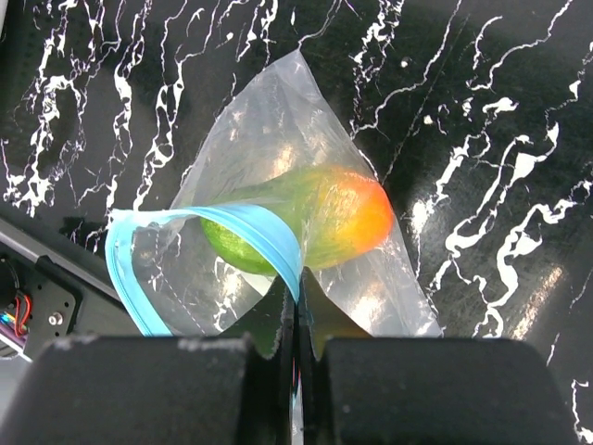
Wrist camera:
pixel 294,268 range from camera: 0.128 m
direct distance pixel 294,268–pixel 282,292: 0.018 m
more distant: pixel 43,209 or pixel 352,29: pixel 43,209
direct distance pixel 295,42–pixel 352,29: 0.049 m
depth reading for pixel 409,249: 0.305 m
